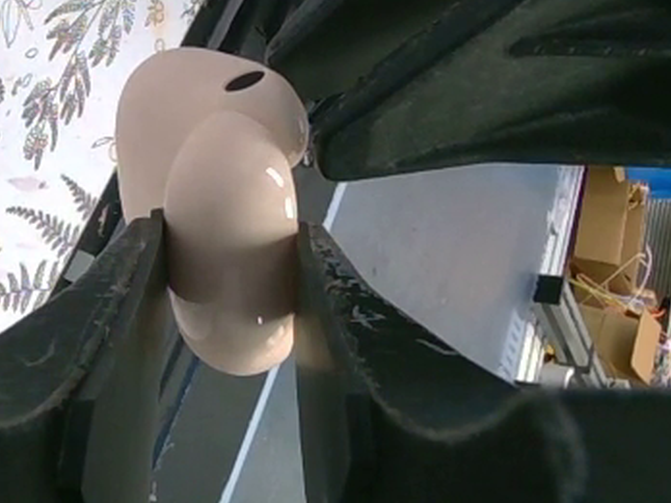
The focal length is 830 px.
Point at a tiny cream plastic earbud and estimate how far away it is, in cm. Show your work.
Pixel: (209, 110)
Edge pixels: (196, 354), (216, 52)
Apparent size = √((216 − 196)² + (354 − 52)²) = 303 px
Actual size ≈ 5.5 cm
Depth = focal length × actual size / apparent size = 830 × 5.5 / 303 = 15.1 cm
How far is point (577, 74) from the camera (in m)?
0.133
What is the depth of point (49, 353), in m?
0.085
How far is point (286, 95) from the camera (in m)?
0.147
